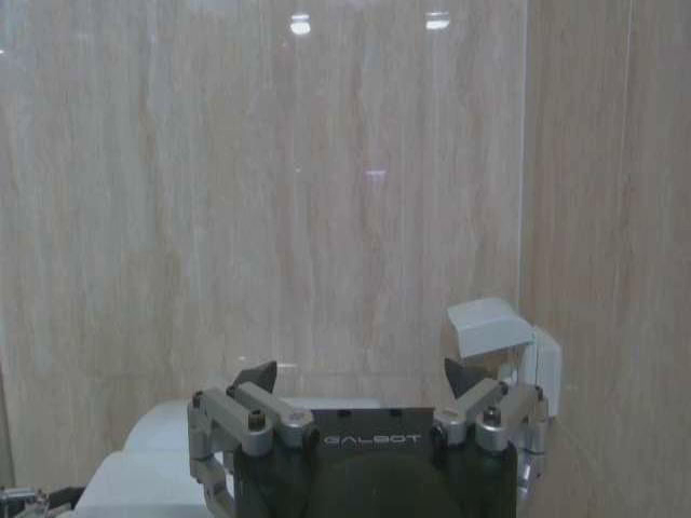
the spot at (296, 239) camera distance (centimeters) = 67
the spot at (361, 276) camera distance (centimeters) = 67
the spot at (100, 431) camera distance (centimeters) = 72
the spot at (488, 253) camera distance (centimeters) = 65
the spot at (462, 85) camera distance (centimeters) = 63
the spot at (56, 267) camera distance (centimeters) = 69
